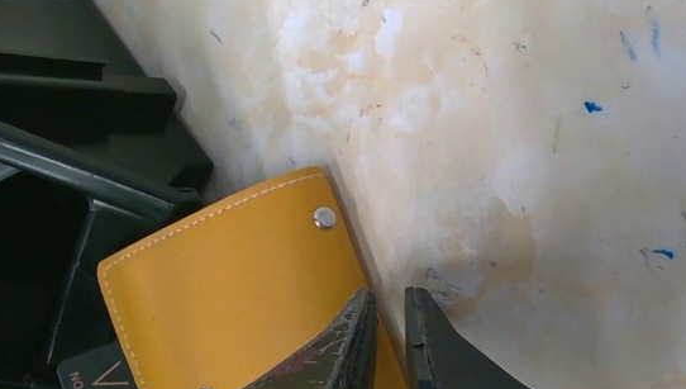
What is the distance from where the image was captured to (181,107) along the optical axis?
0.708ft

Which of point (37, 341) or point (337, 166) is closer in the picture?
point (337, 166)

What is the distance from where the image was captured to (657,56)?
4.10 inches

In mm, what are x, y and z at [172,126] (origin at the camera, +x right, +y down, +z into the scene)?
(-61, -25, 209)

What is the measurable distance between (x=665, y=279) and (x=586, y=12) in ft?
0.194

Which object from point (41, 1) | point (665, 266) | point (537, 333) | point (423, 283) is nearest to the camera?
point (665, 266)

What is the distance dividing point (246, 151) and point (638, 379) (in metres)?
0.139

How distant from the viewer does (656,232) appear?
0.107 metres

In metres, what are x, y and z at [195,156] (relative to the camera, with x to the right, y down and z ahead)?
(-0.051, -0.013, 0.200)

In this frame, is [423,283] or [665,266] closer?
[665,266]

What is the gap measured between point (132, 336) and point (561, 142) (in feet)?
0.435

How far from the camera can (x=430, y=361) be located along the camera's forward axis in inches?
3.57

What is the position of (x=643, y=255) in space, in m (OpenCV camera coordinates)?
(0.064, 0.013, 0.109)

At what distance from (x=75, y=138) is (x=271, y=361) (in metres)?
0.089

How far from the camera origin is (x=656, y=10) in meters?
0.104

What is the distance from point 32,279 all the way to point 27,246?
0.54 inches

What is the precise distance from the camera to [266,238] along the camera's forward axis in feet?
0.512

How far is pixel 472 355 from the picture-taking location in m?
0.093

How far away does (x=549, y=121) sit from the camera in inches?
4.74

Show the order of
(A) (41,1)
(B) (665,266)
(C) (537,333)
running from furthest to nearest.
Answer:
1. (A) (41,1)
2. (C) (537,333)
3. (B) (665,266)

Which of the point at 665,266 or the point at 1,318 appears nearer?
the point at 665,266

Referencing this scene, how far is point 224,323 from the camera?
0.522 ft

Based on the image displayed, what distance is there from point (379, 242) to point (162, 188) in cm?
6.7
